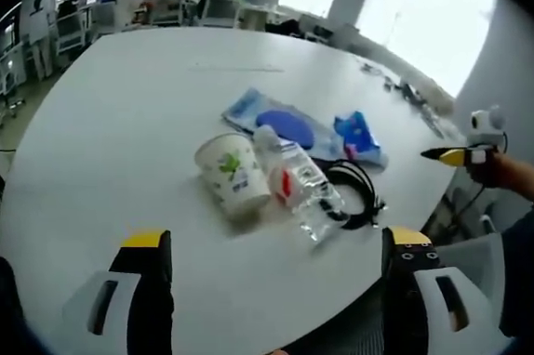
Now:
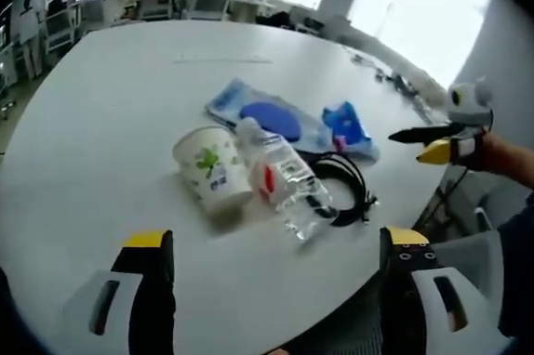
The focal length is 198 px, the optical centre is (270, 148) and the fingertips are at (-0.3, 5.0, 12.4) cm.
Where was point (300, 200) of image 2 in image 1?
[314, 204]
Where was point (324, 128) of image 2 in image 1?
[335, 136]
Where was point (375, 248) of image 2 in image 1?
[379, 249]
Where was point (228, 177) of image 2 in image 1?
[249, 180]
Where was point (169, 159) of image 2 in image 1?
[190, 163]
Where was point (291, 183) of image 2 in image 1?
[307, 188]
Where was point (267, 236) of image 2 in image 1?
[282, 237]
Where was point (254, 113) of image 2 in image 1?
[270, 121]
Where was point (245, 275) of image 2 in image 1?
[261, 274]
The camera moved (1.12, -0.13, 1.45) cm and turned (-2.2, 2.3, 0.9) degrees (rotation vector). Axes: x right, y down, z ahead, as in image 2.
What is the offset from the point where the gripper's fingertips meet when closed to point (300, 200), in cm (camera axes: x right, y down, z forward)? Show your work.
Match in image 1: (314, 204)
Lens distortion: small
Corrected for the turn = (314, 204) rotated by (2.2, -2.3, -0.9) degrees = (306, 195)
Shift in x = 306 - 300 = 6 px, too small to triangulate
Estimated depth ≈ 24.0 cm
Right of the camera ≈ 3.8 cm
Down from the camera ≈ 6.6 cm
From the fingertips = (right, down, depth) - fingertips = (3.8, 6.6, 24.0) - (-0.3, 5.0, 12.4) = (4.1, 1.6, 11.6) cm
If I closed now, would that point be between the fingertips? no
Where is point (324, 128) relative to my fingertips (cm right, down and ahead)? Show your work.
Match in image 1: (335, 136)
Lens distortion: small
Corrected for the turn = (335, 136) rotated by (2.2, -2.3, -0.9) degrees = (326, 128)
Shift in x = 326 - 324 = 2 px, too small to triangulate
Estimated depth ≈ 35.8 cm
Right of the camera ≈ 10.0 cm
Down from the camera ≈ -3.6 cm
From the fingertips = (right, down, depth) - fingertips = (10.0, -3.6, 35.8) - (-0.3, 5.0, 12.4) = (10.3, -8.6, 23.4) cm
If I closed now, would that point be between the fingertips? no
